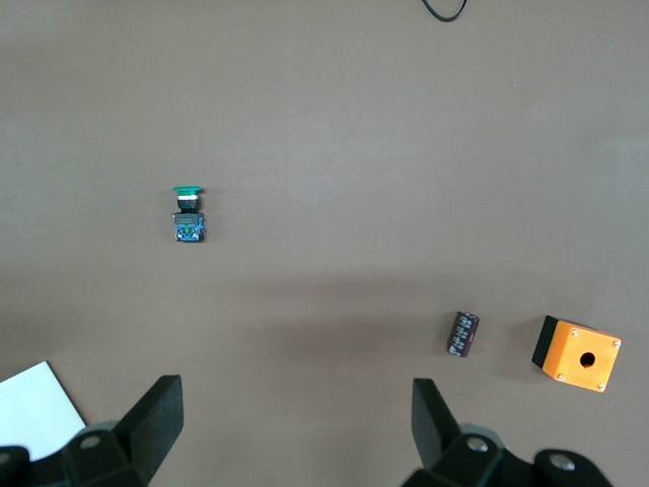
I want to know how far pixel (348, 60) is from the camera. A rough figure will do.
Approximately 56 centimetres.
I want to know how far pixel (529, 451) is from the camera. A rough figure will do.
Approximately 61 centimetres.
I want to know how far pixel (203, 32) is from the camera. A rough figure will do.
Approximately 56 centimetres.
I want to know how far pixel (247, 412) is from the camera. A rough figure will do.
Approximately 61 centimetres.
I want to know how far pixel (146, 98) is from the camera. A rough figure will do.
Approximately 57 centimetres.
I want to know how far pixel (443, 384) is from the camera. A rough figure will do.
Approximately 60 centimetres.
